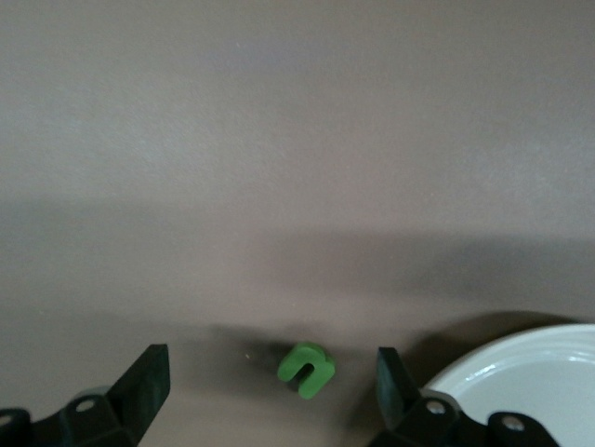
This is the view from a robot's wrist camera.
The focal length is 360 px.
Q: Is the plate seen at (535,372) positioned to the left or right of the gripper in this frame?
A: Right
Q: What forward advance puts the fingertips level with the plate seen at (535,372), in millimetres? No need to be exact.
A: 11 millimetres
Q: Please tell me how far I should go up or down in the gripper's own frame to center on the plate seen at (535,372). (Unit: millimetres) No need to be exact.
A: 16 millimetres down
